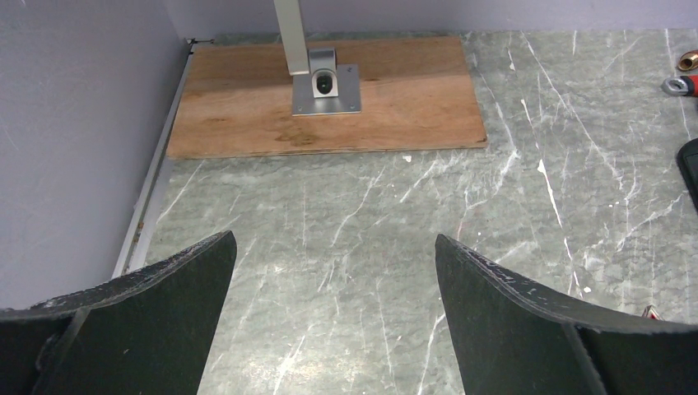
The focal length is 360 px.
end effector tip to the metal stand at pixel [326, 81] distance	0.381 meters
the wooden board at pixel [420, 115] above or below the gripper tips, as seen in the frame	above
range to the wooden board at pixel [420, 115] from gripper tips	0.397 meters
